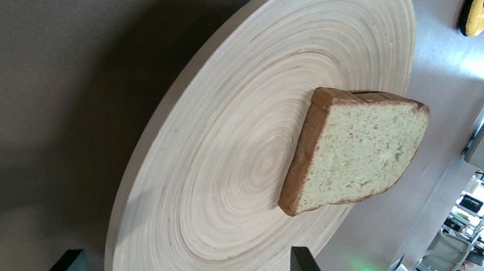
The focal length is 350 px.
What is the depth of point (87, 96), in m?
0.164
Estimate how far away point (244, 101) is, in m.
0.217
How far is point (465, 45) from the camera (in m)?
0.546
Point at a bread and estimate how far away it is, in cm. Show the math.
Pixel: (361, 138)
Edge pixels: (339, 203), (376, 91)
Size in pixels = √((376 - 339)² + (203 - 91)²) = 118 px
True size ≈ 10.9 cm
Distance = focal length · true size / size in pixels = 350 · 10.9 / 118 = 32.3 cm
